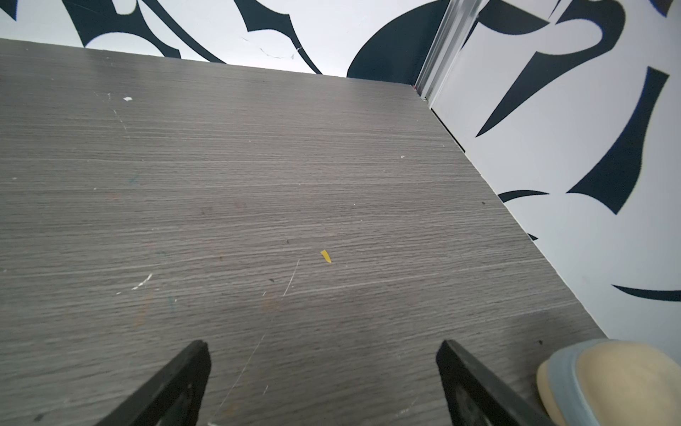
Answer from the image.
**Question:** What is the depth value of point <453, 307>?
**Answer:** About 18 cm

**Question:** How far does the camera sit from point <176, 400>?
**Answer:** About 8 cm

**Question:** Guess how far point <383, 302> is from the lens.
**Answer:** About 17 cm

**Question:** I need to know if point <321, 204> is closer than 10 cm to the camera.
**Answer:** No

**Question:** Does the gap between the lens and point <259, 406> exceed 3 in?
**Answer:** Yes

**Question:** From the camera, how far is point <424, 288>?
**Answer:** About 18 cm

